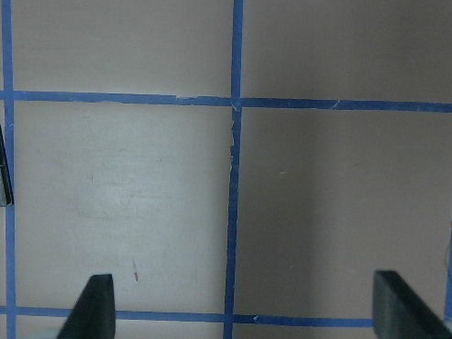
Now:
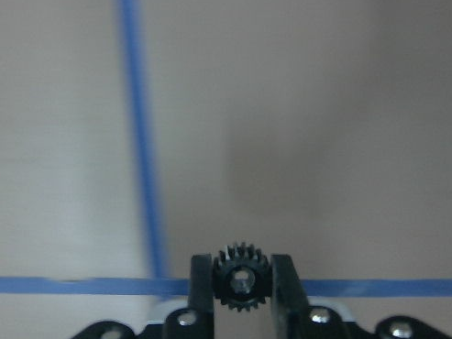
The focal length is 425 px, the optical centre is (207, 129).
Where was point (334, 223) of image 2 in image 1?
[329, 71]
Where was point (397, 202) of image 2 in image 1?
[361, 61]
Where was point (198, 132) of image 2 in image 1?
[264, 20]
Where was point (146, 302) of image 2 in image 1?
[228, 112]
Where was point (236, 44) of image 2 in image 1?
out of view
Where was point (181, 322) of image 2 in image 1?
on the gripper
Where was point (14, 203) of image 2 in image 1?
[161, 55]
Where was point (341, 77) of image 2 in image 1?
out of view
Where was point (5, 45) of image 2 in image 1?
out of view
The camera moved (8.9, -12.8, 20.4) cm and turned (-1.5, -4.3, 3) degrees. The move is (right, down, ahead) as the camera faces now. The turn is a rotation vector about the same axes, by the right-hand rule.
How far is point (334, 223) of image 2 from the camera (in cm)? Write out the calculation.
Match in image 1: (329, 71)
Lens distortion: small
Corrected for the turn = (329, 71) rotated by (1.5, 4.3, -3) degrees = (361, 51)
Shift in y = 51 - 223 = -172 px
Pixels from centre = 51 - 129 = -78 px
Depth = (focal length * move down - pixels from centre * move ahead) / shift = (425 * (-12.8) - (-78) * 20.4) / (-172) = (-5440 - (-1591.2)) / (-172) = -3848.8 / (-172) = 22.4 cm
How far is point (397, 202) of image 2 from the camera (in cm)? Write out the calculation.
Match in image 1: (361, 61)
Lens distortion: small
Corrected for the turn = (361, 61) rotated by (1.5, 4.3, -3) degrees = (395, 38)
Shift in y = 38 - 202 = -164 px
Pixels from centre = 38 - 129 = -91 px
Depth = (focal length * move down - pixels from centre * move ahead) / shift = (425 * (-12.8) - (-91) * 20.4) / (-164) = (-5440 - (-1856.4)) / (-164) = -3583.6 / (-164) = 21.9 cm
